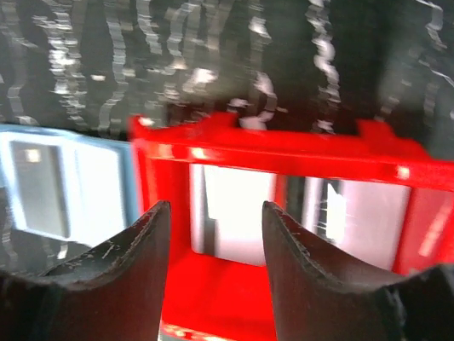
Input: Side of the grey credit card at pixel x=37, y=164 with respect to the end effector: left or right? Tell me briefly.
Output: Left.
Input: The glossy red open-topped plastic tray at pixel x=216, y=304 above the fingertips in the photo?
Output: No.
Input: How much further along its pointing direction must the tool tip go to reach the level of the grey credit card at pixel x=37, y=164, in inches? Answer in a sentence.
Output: The grey credit card at pixel x=37, y=164 is 4.0 in ahead.
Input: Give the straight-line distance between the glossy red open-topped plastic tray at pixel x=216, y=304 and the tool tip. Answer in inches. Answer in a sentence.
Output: That's about 3.5 in.
